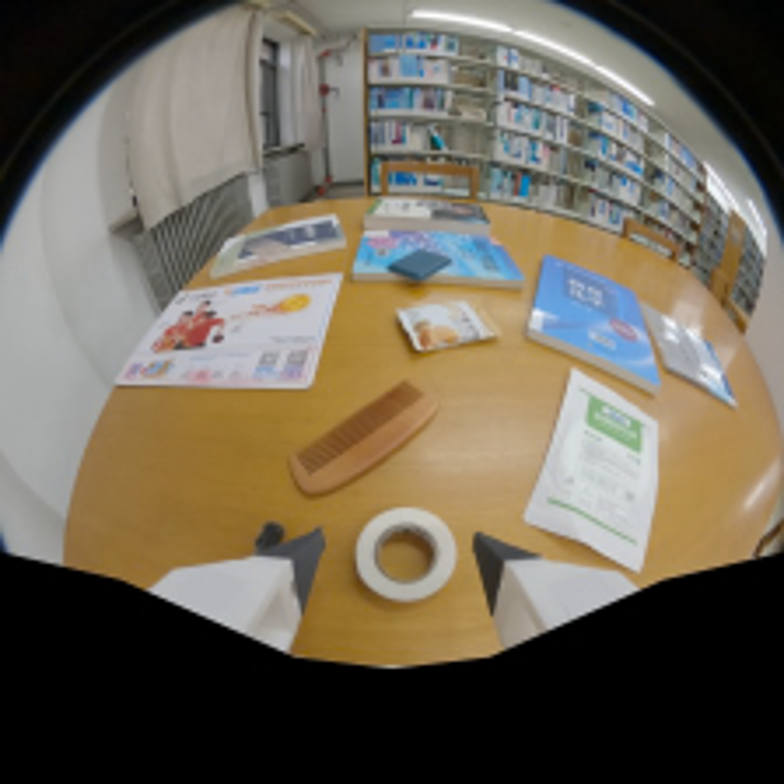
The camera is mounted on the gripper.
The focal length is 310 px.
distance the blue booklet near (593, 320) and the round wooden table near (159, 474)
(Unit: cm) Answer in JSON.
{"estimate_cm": 55.3}
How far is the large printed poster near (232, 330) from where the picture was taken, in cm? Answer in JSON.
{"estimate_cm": 35.2}
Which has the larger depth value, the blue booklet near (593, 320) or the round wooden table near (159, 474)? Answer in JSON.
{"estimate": "blue booklet"}
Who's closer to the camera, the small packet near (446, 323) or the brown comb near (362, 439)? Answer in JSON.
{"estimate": "brown comb"}
